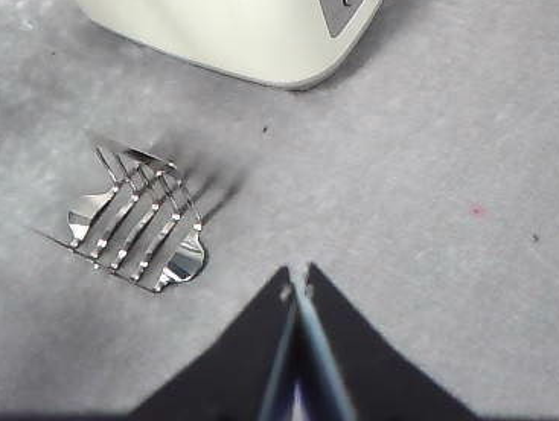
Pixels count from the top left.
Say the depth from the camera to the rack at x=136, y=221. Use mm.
Roughly 479 mm.
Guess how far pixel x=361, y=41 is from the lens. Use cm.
The camera is 49.5 cm from pixel x=361, y=41.
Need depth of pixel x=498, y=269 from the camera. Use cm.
The depth is 39.8 cm.
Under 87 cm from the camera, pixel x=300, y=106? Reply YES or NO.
YES
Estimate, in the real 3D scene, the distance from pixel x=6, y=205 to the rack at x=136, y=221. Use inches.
Just about 4.3 in.
